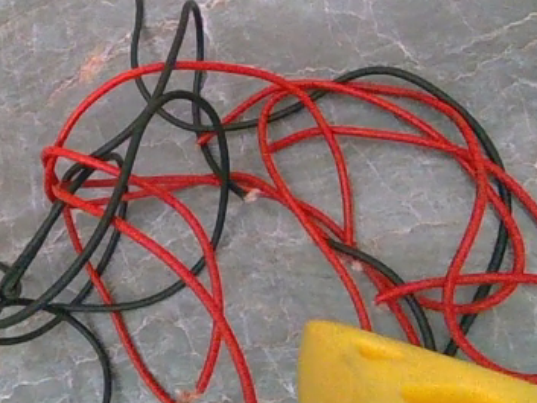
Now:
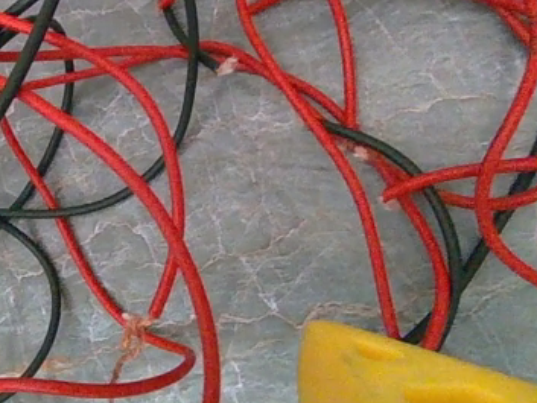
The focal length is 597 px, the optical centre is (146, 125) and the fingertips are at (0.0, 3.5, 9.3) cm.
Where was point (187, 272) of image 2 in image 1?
[231, 344]
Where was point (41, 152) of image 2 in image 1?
[99, 257]
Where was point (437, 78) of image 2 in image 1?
[414, 207]
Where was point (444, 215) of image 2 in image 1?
[422, 316]
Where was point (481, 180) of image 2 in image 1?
[446, 289]
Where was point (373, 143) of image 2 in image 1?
[366, 258]
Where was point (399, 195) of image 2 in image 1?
[387, 299]
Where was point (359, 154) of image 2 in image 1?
[356, 266]
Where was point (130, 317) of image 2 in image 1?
[172, 397]
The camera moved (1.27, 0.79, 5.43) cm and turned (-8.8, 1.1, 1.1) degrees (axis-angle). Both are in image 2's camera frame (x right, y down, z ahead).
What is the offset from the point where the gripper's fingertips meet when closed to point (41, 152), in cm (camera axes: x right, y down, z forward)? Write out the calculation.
Match in image 1: (99, 257)
Lens distortion: small
Without the rotation = (99, 257) rotated by (8.8, -1.1, -1.1) degrees = (90, 164)
Parallax in x = 90 - 41 = 49 px
Pixels from centre = 90 - 146 = -56 px
Depth = (focal length × move right - pixels from centre × move ahead) / parallax = (597 × 1.27 - (-56) × 5.43) / 49 = (758.19 - (-304.08)) / 49 = 1062.27 / 49 = 21.7 cm
Right of the camera = (x - centre x) × depth / focal length = (41 - 146) × 21.7 / 597 = -3.8 cm
Down from the camera = (y - centre y) × depth / focal length = (152 - 125) × 21.7 / 597 = 1.0 cm
From the fingertips = (right, down, depth) - fingertips = (-3.8, 1.0, 21.7) - (0.0, 3.5, 9.3) = (-3.8, -2.5, 12.4) cm
Would the fingertips close on that exact spot? no
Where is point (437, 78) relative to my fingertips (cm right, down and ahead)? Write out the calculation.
Match in image 1: (414, 207)
Lens distortion: small
Without the rotation = (414, 207) rotated by (8.8, -1.1, -1.1) degrees = (399, 110)
Parallax in x = 399 - 437 = -38 px
Pixels from centre = 399 - 146 = 253 px
Depth = (focal length × move right - pixels from centre × move ahead) / parallax = (597 × 1.27 - 253 × 5.43) / (-38) = (758.19 - 1373.79) / (-38) = -615.6 / (-38) = 16.2 cm
Right of the camera = (x - centre x) × depth / focal length = (437 - 146) × 16.2 / 597 = 7.9 cm
Down from the camera = (y - centre y) × depth / focal length = (78 - 125) × 16.2 / 597 = -1.3 cm
From the fingertips = (right, down, depth) - fingertips = (7.9, -1.3, 16.2) - (0.0, 3.5, 9.3) = (7.9, -4.8, 6.9) cm
Would the fingertips close on that exact spot? no
